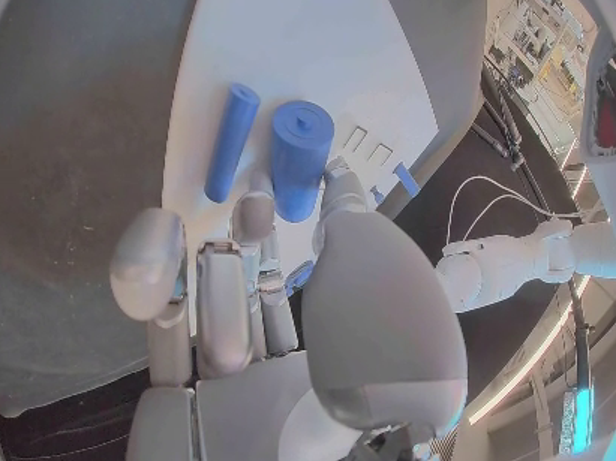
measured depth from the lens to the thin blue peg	85 mm
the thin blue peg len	50 mm
